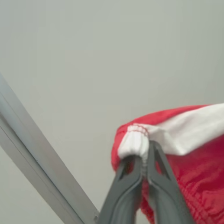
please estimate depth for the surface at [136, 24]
58.1 cm
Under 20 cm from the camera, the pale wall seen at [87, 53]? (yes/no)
No
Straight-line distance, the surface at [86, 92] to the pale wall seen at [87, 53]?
9.4 cm
